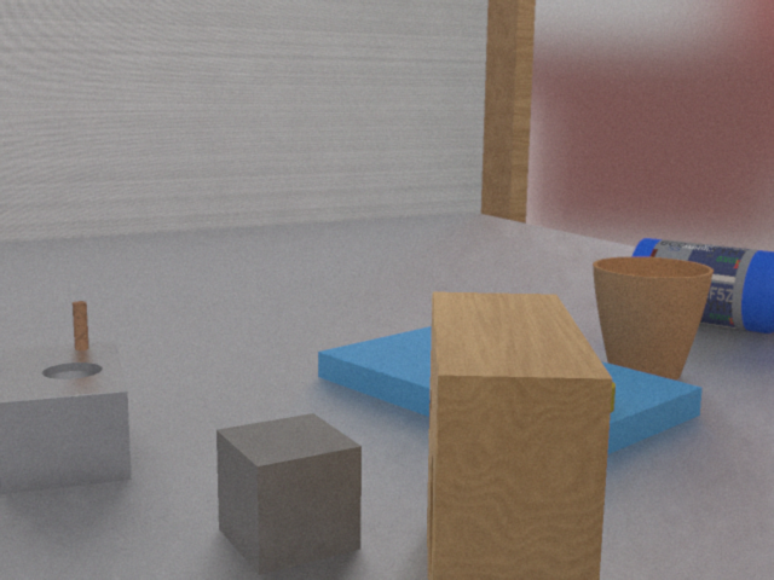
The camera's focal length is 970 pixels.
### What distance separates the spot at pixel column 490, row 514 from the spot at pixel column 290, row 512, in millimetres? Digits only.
112

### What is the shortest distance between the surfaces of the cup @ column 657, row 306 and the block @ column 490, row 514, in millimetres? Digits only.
222

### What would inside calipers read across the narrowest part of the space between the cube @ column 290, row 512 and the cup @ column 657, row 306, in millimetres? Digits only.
264

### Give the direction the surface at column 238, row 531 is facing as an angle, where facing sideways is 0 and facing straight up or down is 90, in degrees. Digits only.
0

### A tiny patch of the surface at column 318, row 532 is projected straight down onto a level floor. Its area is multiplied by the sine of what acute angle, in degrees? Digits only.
0

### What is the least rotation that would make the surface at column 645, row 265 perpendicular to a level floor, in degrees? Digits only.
6

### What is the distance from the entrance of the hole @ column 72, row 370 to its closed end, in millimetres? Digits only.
4

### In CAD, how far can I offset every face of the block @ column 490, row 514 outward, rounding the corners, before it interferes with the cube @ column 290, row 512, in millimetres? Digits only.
27

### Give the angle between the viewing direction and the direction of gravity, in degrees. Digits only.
78

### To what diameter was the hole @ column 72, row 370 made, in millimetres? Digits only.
29

